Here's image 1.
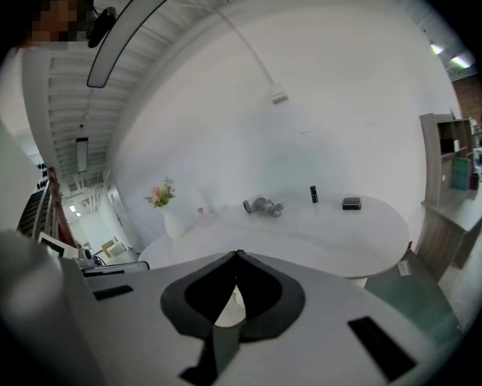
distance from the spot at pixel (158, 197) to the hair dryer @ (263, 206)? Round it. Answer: 52 centimetres
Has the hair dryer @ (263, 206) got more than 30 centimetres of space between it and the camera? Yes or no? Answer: yes
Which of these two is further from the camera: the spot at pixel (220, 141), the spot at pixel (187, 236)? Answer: the spot at pixel (220, 141)
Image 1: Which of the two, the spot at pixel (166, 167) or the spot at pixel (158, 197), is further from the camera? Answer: the spot at pixel (166, 167)
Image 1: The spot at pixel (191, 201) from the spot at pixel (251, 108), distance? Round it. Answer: 87 centimetres
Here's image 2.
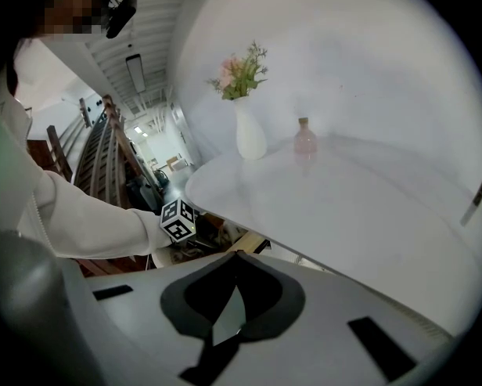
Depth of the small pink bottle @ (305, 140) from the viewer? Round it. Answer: 33 centimetres
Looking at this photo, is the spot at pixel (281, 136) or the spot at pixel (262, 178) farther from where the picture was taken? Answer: the spot at pixel (281, 136)
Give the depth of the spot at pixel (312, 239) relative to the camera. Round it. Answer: 13 centimetres
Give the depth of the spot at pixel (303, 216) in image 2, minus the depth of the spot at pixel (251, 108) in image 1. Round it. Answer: -46 centimetres
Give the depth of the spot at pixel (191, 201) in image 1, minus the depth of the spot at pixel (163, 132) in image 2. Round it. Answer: -211 centimetres
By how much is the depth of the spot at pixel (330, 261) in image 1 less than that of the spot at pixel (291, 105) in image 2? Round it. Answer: 32 centimetres
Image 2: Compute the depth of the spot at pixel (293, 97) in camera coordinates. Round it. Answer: 48 centimetres
